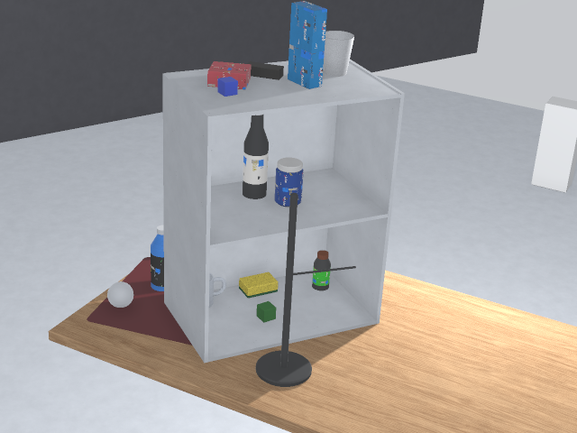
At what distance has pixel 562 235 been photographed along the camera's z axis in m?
5.031

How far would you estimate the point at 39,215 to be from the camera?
4.939m

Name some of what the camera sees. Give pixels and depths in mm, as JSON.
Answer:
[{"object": "bottle", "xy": [321, 278], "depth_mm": 2617}, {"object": "block", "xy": [227, 87], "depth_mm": 2156}]

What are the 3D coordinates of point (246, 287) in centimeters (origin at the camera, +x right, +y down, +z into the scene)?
(-11.0, 18.6, 257.5)

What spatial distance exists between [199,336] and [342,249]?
1.656ft

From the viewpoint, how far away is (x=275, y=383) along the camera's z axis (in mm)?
2257

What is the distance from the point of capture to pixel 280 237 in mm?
2633

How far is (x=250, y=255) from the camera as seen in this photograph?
8.579ft

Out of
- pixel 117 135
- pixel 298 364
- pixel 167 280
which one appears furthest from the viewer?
pixel 117 135

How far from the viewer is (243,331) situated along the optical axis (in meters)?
2.441

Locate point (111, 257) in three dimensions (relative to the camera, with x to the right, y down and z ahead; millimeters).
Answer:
(-829, 192, 4594)

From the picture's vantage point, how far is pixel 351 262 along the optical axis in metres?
2.594

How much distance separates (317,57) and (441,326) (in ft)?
2.578

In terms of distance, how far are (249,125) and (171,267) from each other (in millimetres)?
403

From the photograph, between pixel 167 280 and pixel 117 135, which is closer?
pixel 167 280

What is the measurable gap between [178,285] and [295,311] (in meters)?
0.320

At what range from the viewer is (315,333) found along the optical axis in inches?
96.47

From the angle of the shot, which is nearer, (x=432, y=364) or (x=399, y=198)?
(x=432, y=364)
